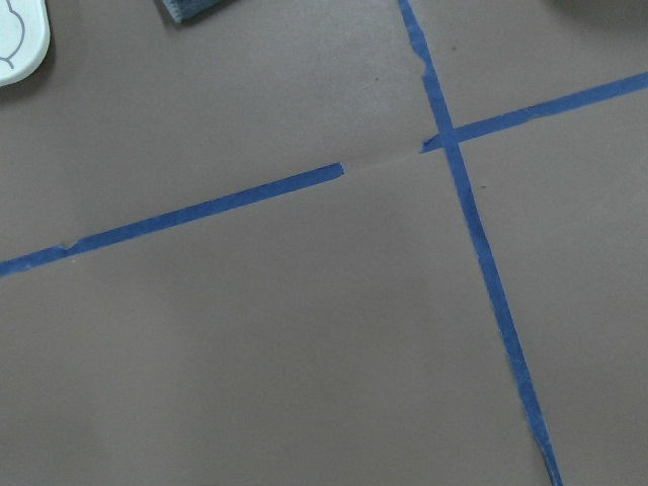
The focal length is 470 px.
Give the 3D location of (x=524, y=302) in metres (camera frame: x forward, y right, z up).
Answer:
(0.297, 0.127, -0.039)

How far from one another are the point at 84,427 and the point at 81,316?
0.07m

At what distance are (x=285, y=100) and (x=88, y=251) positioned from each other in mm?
167

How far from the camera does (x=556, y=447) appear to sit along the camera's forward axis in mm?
289

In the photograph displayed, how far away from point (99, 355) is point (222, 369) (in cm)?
8.3

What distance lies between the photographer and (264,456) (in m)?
0.30

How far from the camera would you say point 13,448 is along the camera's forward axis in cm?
30.8

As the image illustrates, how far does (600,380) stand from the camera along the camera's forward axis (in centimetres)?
29.0

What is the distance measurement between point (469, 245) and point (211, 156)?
0.18 m

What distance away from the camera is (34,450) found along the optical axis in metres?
0.31

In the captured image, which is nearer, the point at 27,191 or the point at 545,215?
the point at 545,215

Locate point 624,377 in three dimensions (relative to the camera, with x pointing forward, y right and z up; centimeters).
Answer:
(29.0, 18.6, -8.4)

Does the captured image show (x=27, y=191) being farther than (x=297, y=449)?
Yes

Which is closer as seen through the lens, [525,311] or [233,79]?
[525,311]

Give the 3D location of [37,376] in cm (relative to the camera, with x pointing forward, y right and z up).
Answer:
(31.1, -19.1, -9.0)

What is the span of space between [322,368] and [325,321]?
30mm

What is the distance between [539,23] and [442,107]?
8.6cm

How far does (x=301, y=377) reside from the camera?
0.30 metres

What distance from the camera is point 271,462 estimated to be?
29.8 centimetres

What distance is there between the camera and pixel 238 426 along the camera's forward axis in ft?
0.99

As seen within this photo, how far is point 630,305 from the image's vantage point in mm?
293
